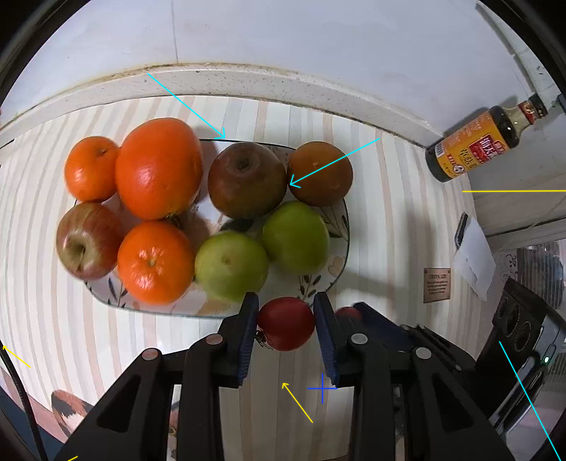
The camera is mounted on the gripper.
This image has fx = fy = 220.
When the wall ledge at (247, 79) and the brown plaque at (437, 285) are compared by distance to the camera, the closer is the wall ledge.
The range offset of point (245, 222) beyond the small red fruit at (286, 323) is 3.3 in.
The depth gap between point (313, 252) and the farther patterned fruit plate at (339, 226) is 1.6 in.
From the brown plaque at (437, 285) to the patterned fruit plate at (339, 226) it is 8.0 in.
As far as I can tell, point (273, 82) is 8.0 in from the camera.
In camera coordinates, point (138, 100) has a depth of 7.4 in.
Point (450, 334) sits 10.4 in from the camera.
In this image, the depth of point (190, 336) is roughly 7.0 in.
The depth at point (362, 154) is 10.0 in.
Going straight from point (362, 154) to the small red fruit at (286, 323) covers 9.3 in.
